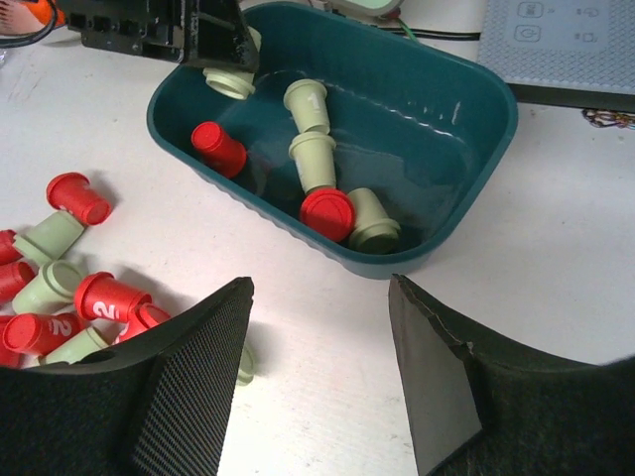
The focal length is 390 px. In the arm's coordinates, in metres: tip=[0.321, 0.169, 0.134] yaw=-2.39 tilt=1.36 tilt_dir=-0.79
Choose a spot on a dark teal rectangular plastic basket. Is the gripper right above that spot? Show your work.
Dark teal rectangular plastic basket: pixel (424, 119)
Where the gripper would land: (345, 353)
Error right in the picture ≈ 0.072 m
Error up in the picture ≈ 0.179 m
Picture right, in the arm's axes = (cos(yaw), sin(yaw)) = (cos(-2.39), sin(-2.39)) = (-0.731, -0.683)
Picture up, in the arm's axes = (-sin(yaw), cos(yaw)) = (0.683, -0.731)
Move = error right × picture right + error up × picture up = 0.072 × (-0.731, -0.683) + 0.179 × (0.683, -0.731) = (0.070, -0.180) m
New position = tip + move = (0.321, 0.169) + (0.070, -0.180) = (0.391, -0.011) m
Length of the move = √(0.070² + (-0.180)²) = 0.193 m
Lined up (within 0.02 m)? 0.193 ≥ 0.02, so no
